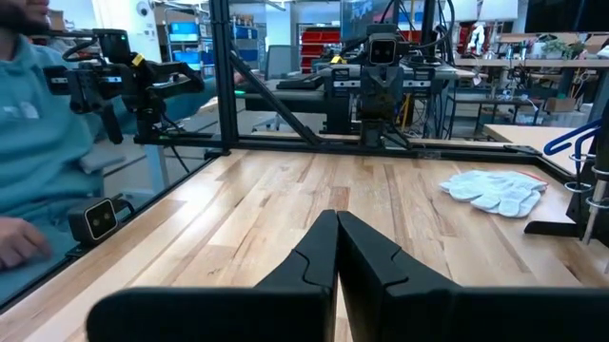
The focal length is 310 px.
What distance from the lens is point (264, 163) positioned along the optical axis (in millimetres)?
722

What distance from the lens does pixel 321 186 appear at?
592mm

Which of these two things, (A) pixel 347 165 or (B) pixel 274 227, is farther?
(A) pixel 347 165

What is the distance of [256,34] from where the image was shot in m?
3.803

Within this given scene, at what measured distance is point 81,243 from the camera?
426 millimetres

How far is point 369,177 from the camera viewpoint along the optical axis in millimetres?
634

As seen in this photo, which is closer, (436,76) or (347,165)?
(436,76)

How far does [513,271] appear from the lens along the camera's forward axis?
0.344 metres

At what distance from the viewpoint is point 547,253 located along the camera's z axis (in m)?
0.375

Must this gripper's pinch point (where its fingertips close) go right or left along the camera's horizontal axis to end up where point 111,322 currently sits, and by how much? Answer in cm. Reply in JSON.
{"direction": "left", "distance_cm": 3.4}

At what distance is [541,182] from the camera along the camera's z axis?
0.570 metres

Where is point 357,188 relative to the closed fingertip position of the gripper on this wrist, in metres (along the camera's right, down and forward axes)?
(0.082, 0.009, 0.469)

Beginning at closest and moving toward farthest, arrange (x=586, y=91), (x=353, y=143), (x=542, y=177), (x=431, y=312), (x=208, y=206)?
(x=431, y=312)
(x=208, y=206)
(x=542, y=177)
(x=353, y=143)
(x=586, y=91)

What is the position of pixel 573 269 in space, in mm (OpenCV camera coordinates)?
(298, 107, 343)

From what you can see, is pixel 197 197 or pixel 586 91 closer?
pixel 197 197

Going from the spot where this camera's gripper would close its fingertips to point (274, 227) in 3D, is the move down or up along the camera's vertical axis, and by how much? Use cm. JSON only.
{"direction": "down", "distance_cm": 6.1}

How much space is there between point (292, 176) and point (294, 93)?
774 mm

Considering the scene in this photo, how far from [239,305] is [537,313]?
0.113 feet

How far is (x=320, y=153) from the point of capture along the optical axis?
0.790 m

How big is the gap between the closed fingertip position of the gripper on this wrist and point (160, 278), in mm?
316

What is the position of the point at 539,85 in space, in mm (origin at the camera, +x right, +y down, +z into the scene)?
(2146, -827, 2829)

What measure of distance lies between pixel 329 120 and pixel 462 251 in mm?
874

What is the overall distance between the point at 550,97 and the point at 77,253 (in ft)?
11.902

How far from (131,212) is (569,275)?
1.957 ft

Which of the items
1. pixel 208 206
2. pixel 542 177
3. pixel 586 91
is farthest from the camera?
pixel 586 91

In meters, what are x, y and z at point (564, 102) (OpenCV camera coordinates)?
(2.371, -0.664, 2.813)

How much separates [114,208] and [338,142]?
535 millimetres
